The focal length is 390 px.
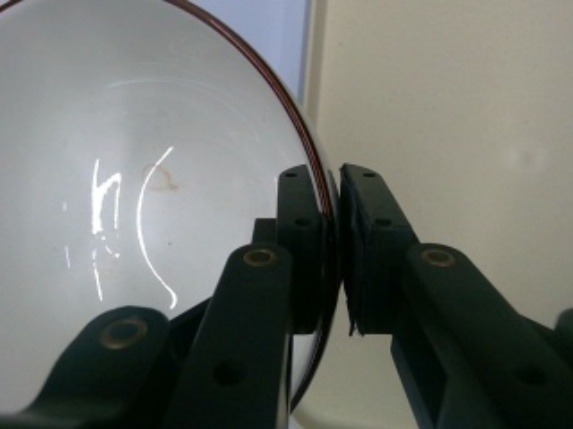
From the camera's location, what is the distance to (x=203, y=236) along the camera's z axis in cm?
15.6

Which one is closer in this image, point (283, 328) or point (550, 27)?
point (283, 328)

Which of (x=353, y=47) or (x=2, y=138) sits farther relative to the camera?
(x=353, y=47)

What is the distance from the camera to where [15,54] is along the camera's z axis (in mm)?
132

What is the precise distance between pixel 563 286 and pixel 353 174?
198 millimetres

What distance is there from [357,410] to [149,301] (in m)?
0.169

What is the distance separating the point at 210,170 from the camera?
0.480 feet

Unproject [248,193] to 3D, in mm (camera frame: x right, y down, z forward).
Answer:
(-14, -8, 143)

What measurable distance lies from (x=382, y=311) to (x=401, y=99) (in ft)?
0.612

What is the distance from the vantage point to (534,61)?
0.219 m

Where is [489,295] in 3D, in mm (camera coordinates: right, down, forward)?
(33, 13, 63)

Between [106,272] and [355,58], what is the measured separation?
7.31 inches

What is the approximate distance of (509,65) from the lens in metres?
0.222

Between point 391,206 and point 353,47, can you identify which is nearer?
point 391,206

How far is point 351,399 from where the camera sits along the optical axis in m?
0.259

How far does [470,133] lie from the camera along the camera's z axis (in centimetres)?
23.0

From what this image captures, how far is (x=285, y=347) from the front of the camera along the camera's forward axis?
2.19 inches

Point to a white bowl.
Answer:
(102,204)
